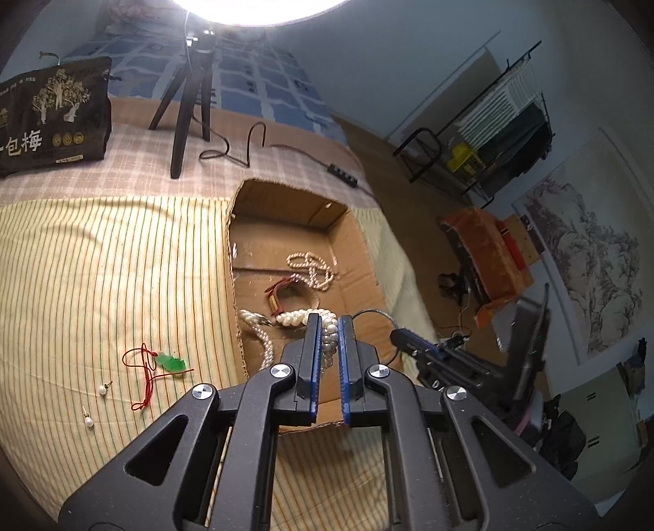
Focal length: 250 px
### In this picture, how far from the camera is point (229,175)?
~13.7 in

### point (402,224) vs point (141,266), which is further away
Point (402,224)

### From where this photo was taken, how far away is point (486,308)?
~52.9 in

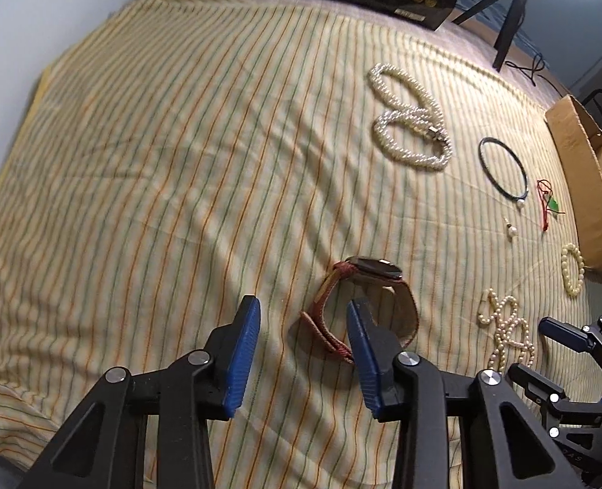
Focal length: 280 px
### In this picture, how far from the camera is point (498,274)?
~7.1 in

### point (425,384) vs point (252,43), which is further away
Point (252,43)

### From where this photo was taken, how far away is point (308,23)?
~8.7 in

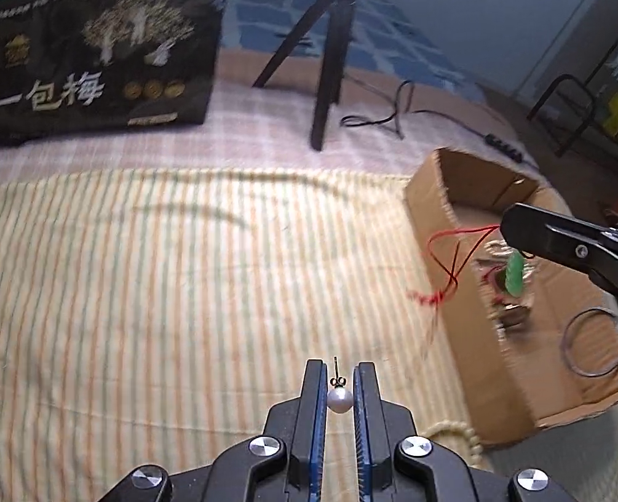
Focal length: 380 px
### In this picture, how far from the camera is point (255,458)?
~2.9 in

### point (294,29) vs point (518,368), which is further away
Point (294,29)

### From where this photo was taken, how far away is point (45,486)?
~5.6 in

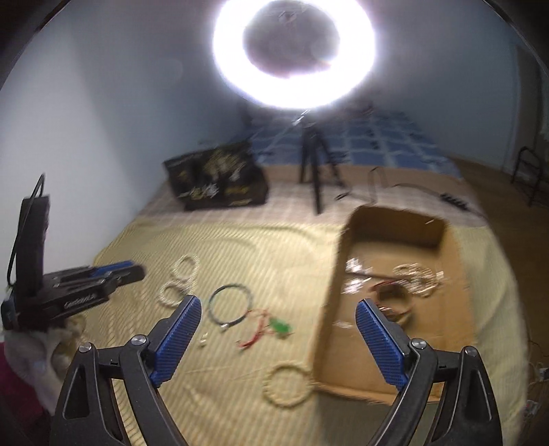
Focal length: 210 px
### In this picture, how far from the camera is point (175,143)?
~27.0 in

### point (102,311) vs point (139,83), which is further away
Point (139,83)

### From where this photo was taken, how far away is point (431,179)?
~17.5 in

